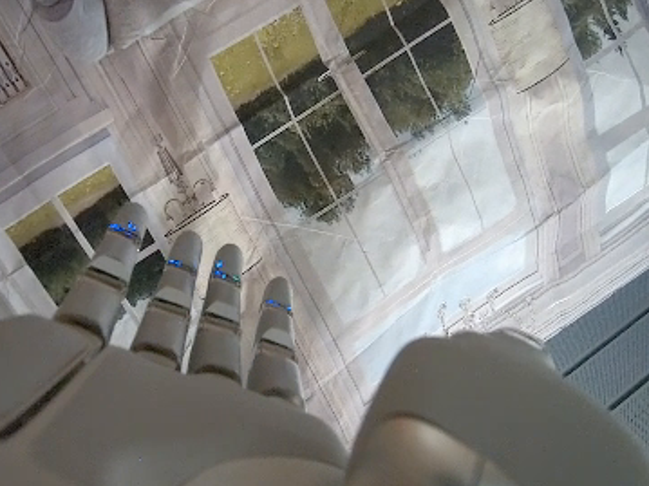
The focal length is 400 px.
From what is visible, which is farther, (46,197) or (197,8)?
(197,8)

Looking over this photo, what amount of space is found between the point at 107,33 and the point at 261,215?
0.308m

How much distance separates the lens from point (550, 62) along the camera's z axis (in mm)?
756

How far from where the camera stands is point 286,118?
0.616 metres

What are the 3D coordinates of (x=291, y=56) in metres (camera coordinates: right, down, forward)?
(-0.054, -0.249, 0.617)

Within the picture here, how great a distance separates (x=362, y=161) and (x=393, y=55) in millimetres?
152

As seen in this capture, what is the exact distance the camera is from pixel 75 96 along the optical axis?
499 mm

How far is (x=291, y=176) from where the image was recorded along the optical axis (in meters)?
0.624

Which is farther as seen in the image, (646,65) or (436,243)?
(646,65)

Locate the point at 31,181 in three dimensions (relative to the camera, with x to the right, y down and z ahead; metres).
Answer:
(-0.392, -0.079, 0.480)

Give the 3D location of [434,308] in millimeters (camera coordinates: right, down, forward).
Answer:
(178, 105, 733)

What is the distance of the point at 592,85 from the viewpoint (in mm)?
791

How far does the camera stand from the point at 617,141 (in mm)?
830

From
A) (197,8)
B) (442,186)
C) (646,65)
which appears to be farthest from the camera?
(646,65)

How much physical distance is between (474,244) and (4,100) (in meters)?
0.718

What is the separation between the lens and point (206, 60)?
0.563 metres

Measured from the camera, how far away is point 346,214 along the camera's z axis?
63.7cm

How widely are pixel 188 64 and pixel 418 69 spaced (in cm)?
34.0

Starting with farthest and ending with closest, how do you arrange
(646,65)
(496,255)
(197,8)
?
(646,65) > (496,255) > (197,8)

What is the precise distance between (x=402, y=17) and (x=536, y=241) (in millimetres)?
416

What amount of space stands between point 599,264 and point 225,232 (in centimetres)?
73.0

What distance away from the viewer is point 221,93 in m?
0.574

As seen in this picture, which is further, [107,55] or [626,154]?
[626,154]
